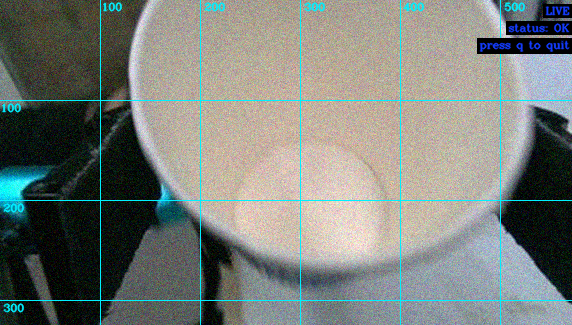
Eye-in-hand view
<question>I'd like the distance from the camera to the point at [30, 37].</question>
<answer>about 71.0 inches</answer>
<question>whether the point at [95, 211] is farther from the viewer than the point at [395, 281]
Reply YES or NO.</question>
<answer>NO</answer>
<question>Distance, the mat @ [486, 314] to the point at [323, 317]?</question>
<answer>about 4.0 inches</answer>
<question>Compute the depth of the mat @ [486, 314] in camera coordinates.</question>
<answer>about 10.7 inches</answer>
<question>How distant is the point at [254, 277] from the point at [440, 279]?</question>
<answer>about 5.4 inches</answer>
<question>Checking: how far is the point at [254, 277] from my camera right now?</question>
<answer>about 13.5 inches</answer>
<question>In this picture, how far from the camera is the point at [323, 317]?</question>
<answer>about 11.7 inches</answer>
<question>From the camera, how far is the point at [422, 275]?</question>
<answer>about 12.2 inches</answer>
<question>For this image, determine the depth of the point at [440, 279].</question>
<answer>about 11.9 inches</answer>
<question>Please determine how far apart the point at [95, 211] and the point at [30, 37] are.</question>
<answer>about 81.9 inches</answer>
